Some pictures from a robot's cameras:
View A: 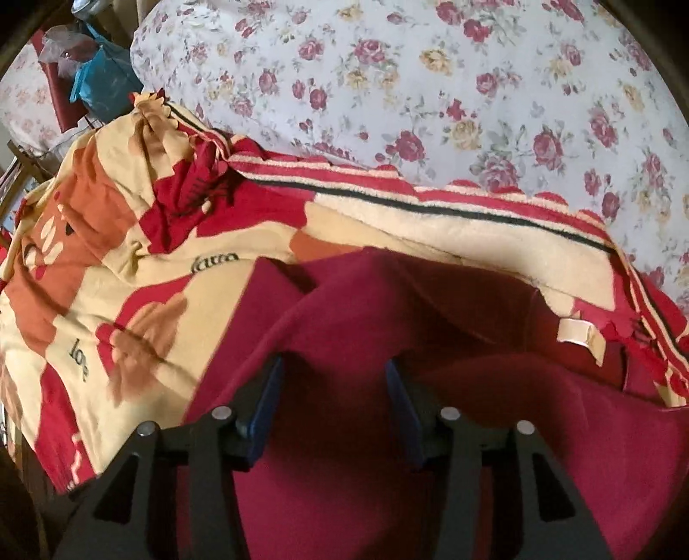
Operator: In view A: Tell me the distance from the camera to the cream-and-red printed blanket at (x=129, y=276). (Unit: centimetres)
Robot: 23.1
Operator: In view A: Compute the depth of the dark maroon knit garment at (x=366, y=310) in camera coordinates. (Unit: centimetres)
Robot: 12.9
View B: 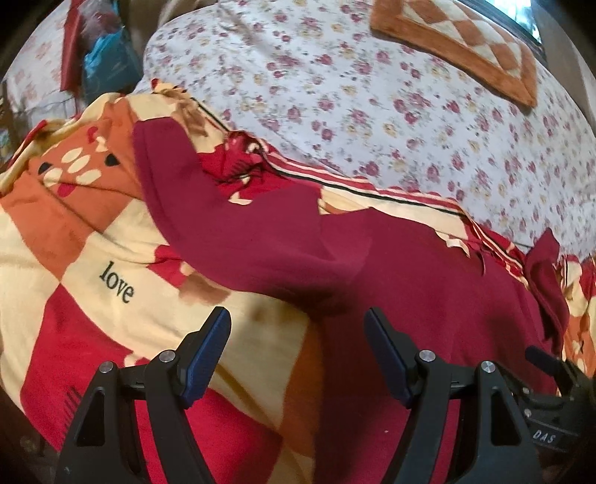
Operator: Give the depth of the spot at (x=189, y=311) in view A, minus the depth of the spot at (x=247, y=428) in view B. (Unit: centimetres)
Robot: 6.0
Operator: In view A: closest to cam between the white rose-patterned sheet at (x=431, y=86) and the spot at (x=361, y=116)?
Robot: white rose-patterned sheet at (x=431, y=86)
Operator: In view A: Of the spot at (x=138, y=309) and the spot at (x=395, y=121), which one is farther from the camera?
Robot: spot at (x=138, y=309)
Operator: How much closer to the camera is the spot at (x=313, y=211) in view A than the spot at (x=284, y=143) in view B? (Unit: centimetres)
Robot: 15.7
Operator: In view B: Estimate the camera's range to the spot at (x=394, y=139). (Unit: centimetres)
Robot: 33.3
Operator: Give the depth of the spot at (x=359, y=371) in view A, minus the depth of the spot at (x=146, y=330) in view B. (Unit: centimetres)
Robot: -3.7
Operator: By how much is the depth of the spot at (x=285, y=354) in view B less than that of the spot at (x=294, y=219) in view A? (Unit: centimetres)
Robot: 5.5
